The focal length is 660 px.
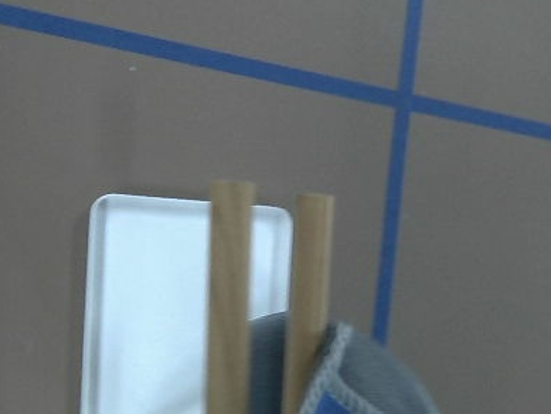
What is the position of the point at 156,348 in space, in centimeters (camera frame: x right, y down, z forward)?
(-6.2, 7.4, 33.8)

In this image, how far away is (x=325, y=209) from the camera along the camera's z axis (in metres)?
0.217

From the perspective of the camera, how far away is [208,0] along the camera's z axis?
35.7 centimetres

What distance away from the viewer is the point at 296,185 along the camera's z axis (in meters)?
0.371

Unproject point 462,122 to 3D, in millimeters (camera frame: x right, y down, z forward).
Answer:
(113, -51, 411)

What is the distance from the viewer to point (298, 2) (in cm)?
37.5

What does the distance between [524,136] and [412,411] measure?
30.2 cm

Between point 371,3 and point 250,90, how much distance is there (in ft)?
0.300

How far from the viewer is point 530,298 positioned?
1.390ft

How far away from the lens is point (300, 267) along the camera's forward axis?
20.8cm

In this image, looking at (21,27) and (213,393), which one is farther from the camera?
(21,27)

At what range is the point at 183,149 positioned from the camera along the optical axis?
34.9cm

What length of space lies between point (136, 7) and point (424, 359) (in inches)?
10.09

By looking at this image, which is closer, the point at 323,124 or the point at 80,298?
the point at 80,298

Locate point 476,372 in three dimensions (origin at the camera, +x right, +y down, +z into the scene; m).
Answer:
(0.124, 0.102, 0.407)

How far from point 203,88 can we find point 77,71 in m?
0.065

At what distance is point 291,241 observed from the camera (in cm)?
36.5

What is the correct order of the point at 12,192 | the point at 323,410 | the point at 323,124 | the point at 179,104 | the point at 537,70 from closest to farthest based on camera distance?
the point at 323,410 → the point at 12,192 → the point at 179,104 → the point at 323,124 → the point at 537,70

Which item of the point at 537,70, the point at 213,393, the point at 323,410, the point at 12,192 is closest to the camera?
the point at 323,410

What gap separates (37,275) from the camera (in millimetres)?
320

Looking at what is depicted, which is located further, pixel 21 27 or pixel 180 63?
pixel 180 63

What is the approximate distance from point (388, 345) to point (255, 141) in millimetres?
142

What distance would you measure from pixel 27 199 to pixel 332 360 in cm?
20.8
